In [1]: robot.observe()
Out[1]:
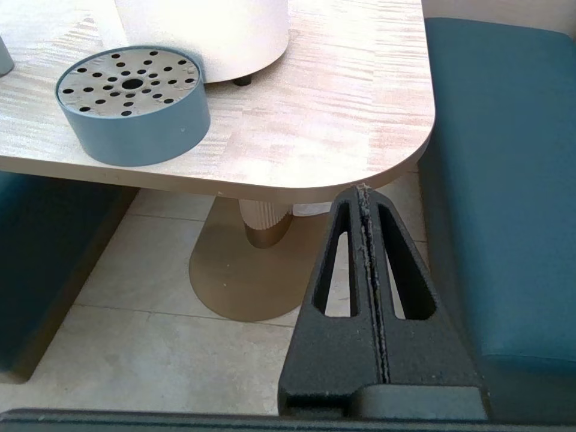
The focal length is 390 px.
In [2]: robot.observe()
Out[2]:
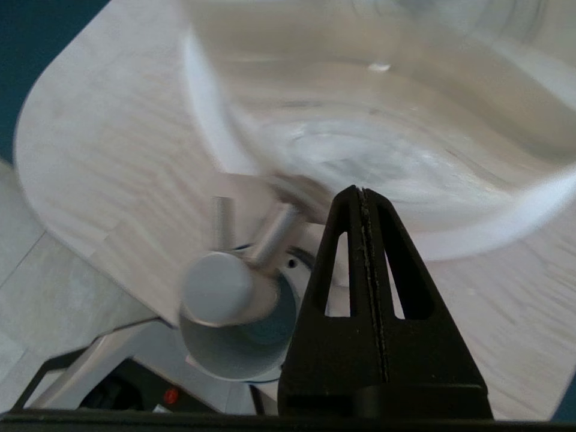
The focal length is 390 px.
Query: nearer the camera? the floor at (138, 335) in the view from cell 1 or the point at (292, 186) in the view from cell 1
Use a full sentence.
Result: From the camera's viewpoint, the closer of the floor at (138, 335) in the view from cell 1 and the point at (292, 186) in the view from cell 1 is the point at (292, 186) in the view from cell 1.
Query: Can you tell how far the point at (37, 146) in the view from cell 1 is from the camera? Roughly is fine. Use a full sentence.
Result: The camera is separated from the point at (37, 146) in the view from cell 1 by 15 inches.
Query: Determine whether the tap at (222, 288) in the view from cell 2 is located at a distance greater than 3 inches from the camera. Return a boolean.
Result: true
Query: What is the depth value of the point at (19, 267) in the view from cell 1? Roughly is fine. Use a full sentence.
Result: Looking through the camera, the point at (19, 267) in the view from cell 1 is about 34 inches away.
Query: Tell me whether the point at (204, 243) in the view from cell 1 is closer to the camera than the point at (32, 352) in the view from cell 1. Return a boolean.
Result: false
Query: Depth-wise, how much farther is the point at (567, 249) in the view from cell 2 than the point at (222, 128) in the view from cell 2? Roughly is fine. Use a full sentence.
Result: Subtracting the depth of the point at (222, 128) in the view from cell 2 from that of the point at (567, 249) in the view from cell 2 gives 8 inches.
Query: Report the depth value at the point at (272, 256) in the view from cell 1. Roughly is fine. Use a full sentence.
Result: Looking through the camera, the point at (272, 256) in the view from cell 1 is about 46 inches away.
